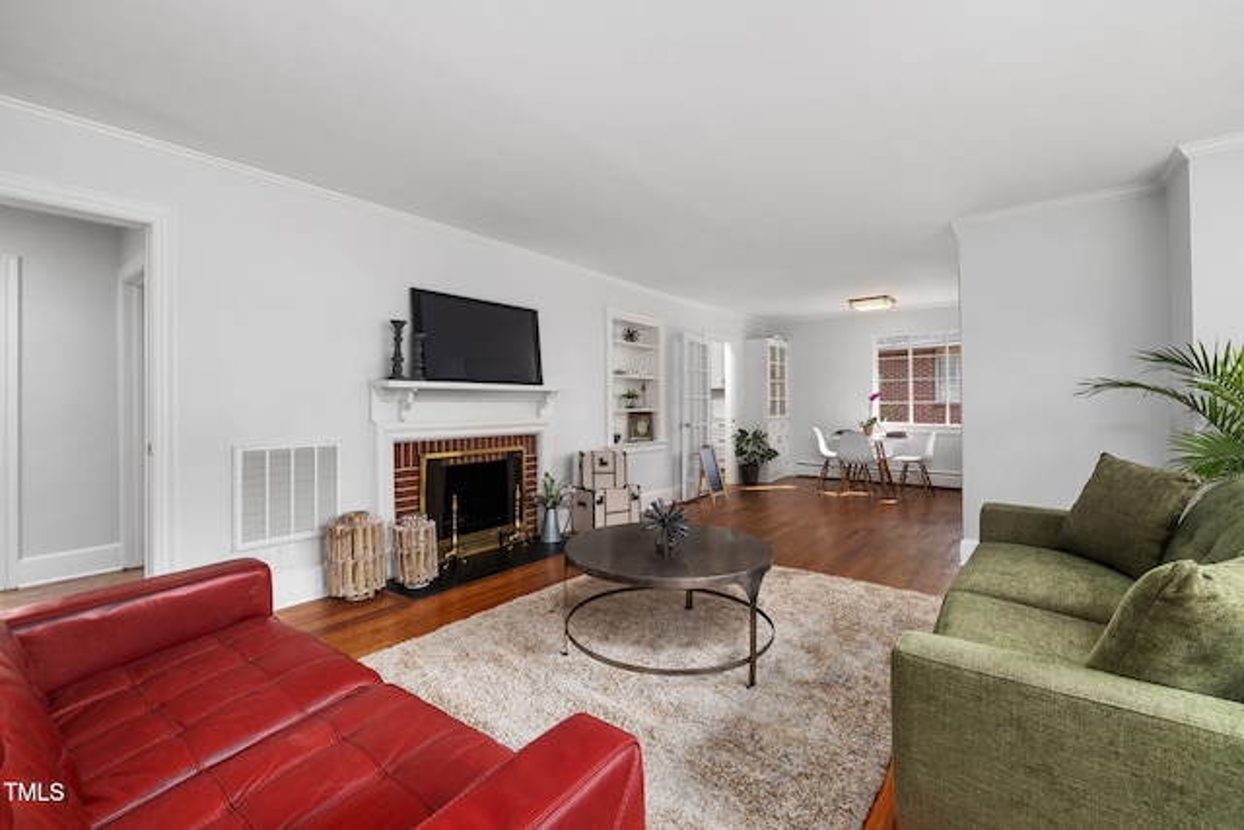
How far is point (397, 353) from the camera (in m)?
3.525
